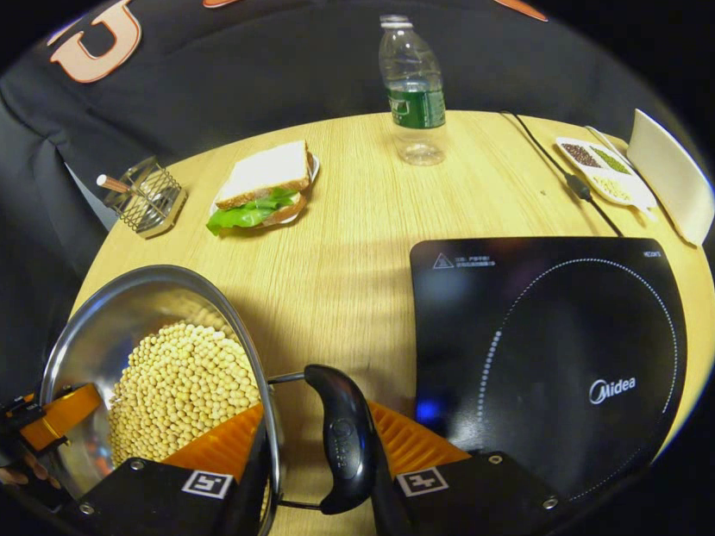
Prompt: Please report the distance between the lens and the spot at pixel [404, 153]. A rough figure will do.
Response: about 328 mm

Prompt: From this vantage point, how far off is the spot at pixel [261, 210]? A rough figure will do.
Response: about 278 mm

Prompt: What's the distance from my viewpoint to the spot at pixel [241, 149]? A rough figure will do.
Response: about 460 mm

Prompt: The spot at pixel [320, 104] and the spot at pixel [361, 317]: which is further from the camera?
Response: the spot at pixel [320, 104]

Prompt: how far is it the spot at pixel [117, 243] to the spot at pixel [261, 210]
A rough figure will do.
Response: about 353 mm

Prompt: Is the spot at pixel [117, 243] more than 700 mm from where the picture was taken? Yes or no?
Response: no

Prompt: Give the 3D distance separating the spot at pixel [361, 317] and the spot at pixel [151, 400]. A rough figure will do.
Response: about 210 mm

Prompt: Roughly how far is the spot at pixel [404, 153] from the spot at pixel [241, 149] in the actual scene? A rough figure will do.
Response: about 326 mm

